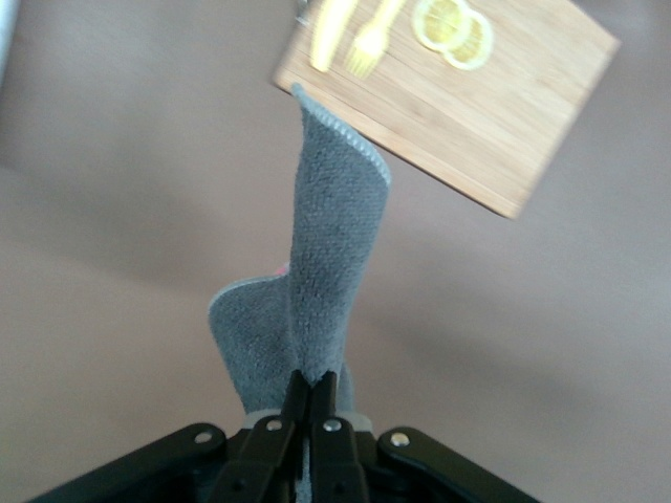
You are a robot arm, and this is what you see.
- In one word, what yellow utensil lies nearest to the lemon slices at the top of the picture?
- Fork
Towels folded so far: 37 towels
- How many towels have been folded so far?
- 37 towels
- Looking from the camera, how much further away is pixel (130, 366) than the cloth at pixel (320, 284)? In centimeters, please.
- 35 cm behind.
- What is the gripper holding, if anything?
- A blue-grey cloth
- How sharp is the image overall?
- Slightly soft and grainy
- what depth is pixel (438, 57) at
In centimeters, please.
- About 44 cm from the camera.
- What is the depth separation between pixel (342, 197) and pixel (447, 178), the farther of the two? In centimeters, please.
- Approximately 36 cm.
